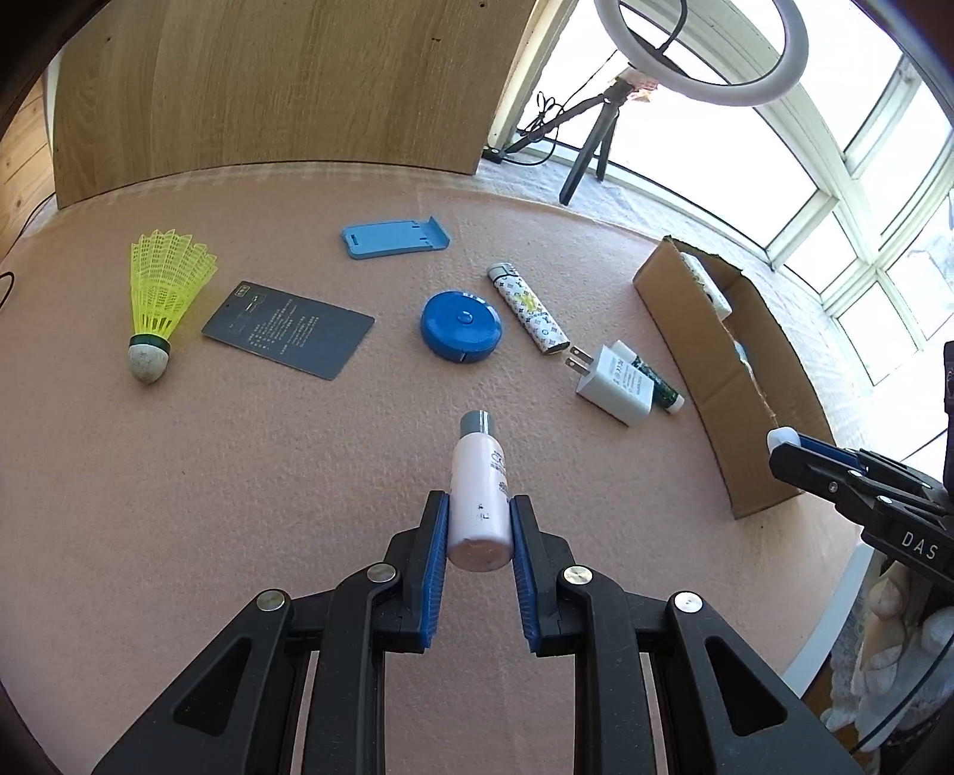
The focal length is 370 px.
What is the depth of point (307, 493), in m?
0.15
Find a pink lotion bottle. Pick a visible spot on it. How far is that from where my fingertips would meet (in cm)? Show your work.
Where the fingertips would meet: pixel (478, 502), depth ≈ 13.1 cm
Pink lotion bottle: pixel (478, 531), depth ≈ 10.1 cm
Ahead = object depth − fingertip depth = 10.1 − 13.1 = -3.0 cm
Right of the fingertips ≈ 0.0 cm
Down from the fingertips ≈ 0.1 cm
Distance = √(ahead² + right² + down²) = √((-3.0)² + 0.0² + 0.1²) = 3.0 cm
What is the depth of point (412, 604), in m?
0.07
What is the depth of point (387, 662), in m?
0.13
